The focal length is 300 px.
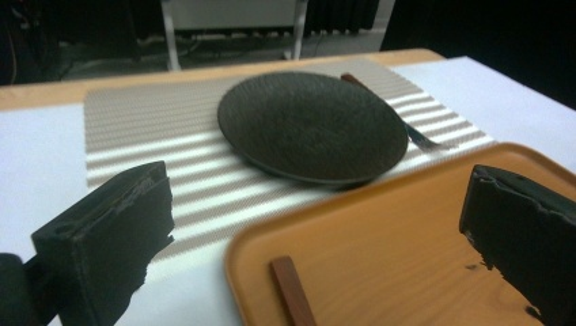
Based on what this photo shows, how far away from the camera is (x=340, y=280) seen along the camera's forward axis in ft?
0.68

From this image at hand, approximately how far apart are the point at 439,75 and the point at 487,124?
0.15 m

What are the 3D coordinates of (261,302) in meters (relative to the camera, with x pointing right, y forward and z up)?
(-0.017, 0.191, -0.090)

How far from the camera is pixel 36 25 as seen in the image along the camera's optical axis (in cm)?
135.9

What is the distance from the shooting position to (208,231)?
22.8 cm

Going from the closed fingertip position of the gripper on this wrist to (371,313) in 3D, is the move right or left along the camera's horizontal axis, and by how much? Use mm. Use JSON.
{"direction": "right", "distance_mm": 46}

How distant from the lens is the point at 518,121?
42.5cm

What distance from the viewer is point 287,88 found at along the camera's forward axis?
0.38m

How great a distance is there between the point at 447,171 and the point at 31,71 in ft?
4.88

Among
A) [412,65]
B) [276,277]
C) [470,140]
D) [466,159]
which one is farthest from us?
[412,65]

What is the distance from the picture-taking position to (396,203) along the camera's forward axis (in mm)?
271

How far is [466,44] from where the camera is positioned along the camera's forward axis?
1203 millimetres

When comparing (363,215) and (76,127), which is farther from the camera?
(76,127)

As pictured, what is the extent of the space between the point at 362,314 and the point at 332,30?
2486mm

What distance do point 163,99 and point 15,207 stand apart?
18.3 cm

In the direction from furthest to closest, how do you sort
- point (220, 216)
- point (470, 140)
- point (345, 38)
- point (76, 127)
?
point (345, 38) → point (470, 140) → point (76, 127) → point (220, 216)

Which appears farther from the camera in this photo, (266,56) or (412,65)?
(266,56)

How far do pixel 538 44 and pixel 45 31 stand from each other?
2076 millimetres

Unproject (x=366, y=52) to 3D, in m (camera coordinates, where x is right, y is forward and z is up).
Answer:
(0.590, 2.225, 0.841)

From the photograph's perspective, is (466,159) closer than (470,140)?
Yes

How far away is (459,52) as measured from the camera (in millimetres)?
1240

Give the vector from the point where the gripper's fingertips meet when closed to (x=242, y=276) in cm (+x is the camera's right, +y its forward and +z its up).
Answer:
(-4.1, 8.8, -7.0)

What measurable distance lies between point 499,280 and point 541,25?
3.601ft

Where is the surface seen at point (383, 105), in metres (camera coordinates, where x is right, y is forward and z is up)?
(0.119, 0.367, 0.073)

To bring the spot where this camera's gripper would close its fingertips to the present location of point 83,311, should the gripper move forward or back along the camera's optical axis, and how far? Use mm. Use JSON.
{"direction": "back", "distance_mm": 55}

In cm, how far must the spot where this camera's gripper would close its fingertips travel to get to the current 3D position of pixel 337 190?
16.8

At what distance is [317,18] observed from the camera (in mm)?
2244
